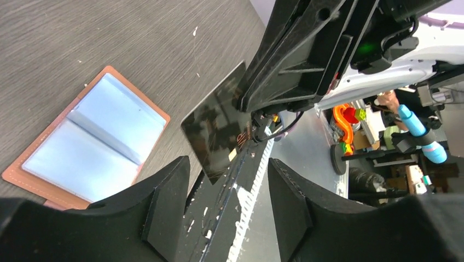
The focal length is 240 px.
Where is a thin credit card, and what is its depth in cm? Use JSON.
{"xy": [216, 125], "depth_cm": 14.5}
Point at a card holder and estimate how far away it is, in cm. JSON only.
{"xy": [79, 164], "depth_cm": 23.9}
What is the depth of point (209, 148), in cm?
14.6
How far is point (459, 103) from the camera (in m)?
0.798
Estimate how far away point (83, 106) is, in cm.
25.2
